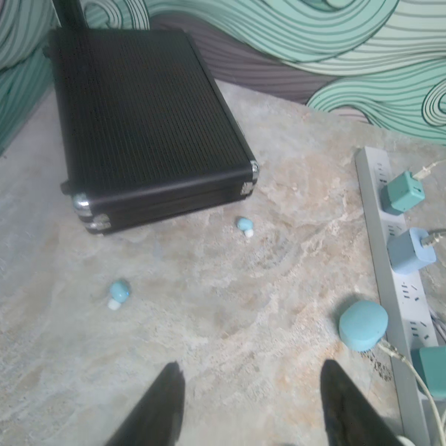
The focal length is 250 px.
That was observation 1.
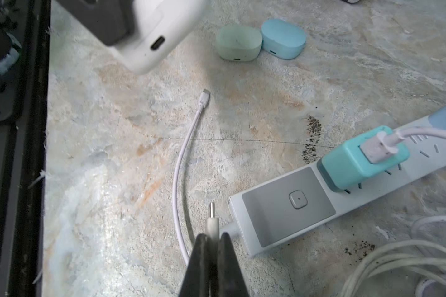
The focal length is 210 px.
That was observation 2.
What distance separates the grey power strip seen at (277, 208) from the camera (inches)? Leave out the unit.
6.6
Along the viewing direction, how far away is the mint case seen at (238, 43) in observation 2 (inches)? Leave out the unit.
10.3
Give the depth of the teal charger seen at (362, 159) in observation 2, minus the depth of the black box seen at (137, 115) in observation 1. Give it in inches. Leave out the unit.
-7.0
